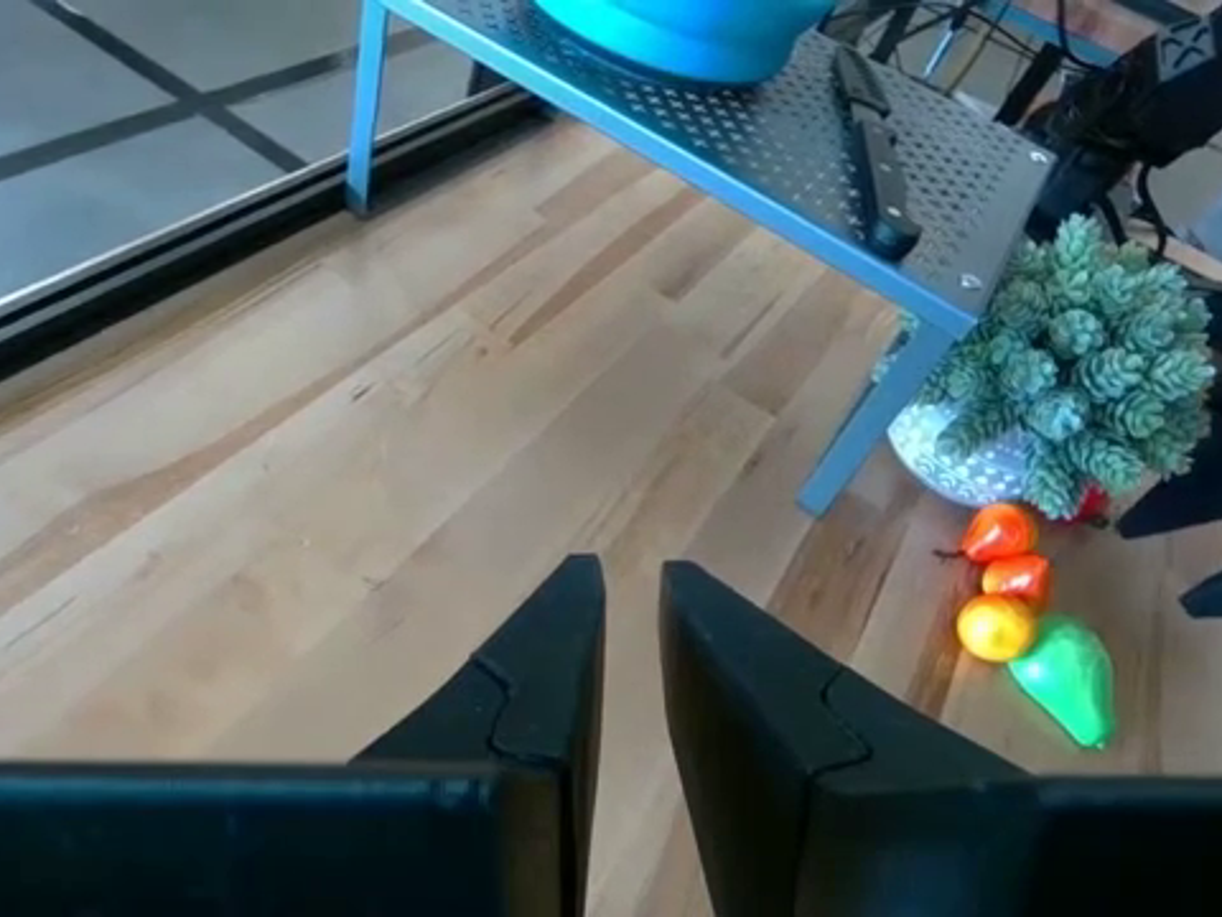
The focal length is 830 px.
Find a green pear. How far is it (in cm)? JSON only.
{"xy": [1062, 673], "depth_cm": 37.2}
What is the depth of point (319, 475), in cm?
35.9
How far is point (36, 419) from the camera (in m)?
0.34
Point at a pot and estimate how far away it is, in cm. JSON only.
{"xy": [706, 39], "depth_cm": 35.5}
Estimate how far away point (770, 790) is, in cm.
6.6
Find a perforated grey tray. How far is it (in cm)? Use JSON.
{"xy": [749, 141], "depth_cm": 36.8}
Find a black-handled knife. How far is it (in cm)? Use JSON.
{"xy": [892, 227], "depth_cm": 32.4}
